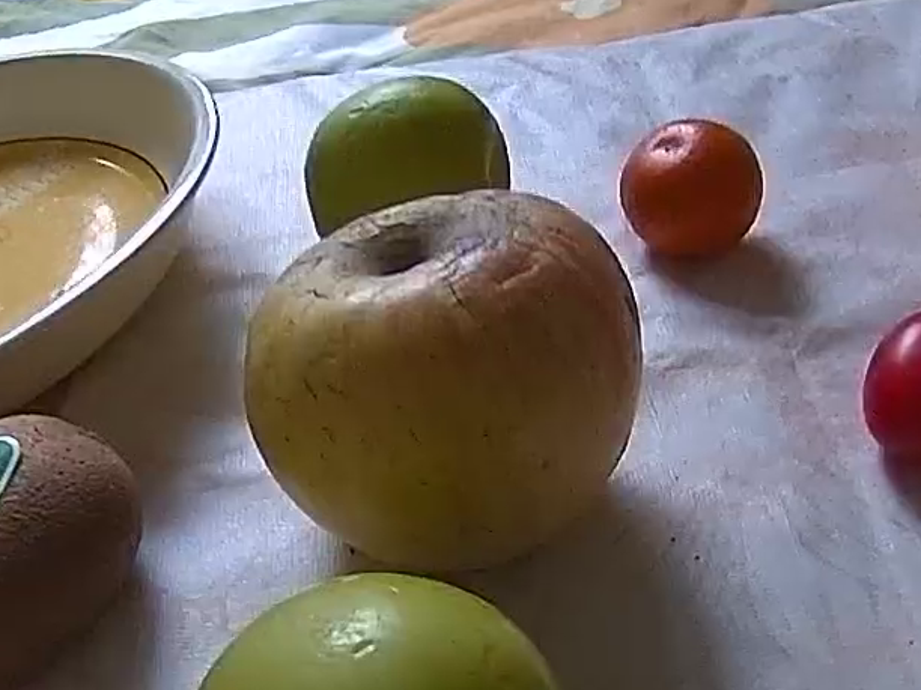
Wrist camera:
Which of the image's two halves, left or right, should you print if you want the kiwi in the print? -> left
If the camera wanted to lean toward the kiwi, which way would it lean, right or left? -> left
